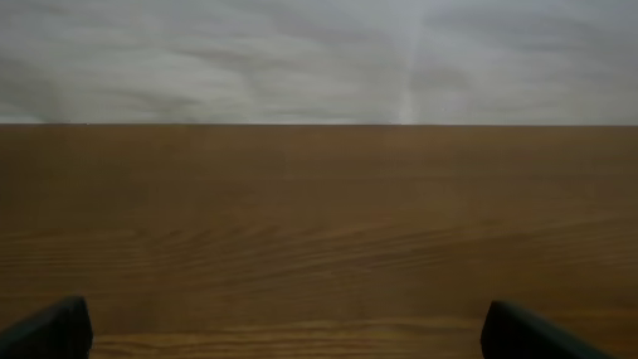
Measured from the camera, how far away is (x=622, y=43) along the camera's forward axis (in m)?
0.678

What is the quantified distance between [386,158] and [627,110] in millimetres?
477

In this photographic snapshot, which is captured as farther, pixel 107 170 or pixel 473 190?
pixel 473 190

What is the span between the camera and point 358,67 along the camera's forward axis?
0.622m

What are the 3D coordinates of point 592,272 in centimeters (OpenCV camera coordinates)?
(25.3, 8.7, 40.3)

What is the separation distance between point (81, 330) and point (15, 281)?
0.305m

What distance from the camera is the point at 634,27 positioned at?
0.667 m

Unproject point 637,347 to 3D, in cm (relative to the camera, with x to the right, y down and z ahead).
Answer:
(23.9, 12.6, 33.1)

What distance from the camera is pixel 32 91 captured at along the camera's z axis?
551 millimetres

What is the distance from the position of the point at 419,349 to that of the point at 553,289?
15.3 cm

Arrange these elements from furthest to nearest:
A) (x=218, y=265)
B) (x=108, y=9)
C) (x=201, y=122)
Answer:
(x=201, y=122) > (x=108, y=9) > (x=218, y=265)

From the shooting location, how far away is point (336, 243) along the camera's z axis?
402mm

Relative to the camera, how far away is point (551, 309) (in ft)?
1.169

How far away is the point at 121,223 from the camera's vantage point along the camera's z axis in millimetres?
397

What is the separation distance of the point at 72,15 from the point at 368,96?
0.438m

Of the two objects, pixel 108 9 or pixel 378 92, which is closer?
pixel 108 9

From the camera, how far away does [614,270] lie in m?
0.410

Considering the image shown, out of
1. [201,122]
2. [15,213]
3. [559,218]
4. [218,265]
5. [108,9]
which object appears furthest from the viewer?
[201,122]

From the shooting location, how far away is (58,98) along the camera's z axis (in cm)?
56.5

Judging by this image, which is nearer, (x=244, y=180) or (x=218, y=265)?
(x=218, y=265)

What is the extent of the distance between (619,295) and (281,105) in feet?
1.515

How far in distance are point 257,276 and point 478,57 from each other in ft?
1.636

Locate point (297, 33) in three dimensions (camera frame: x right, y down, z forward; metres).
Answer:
(-0.031, -0.209, 0.581)
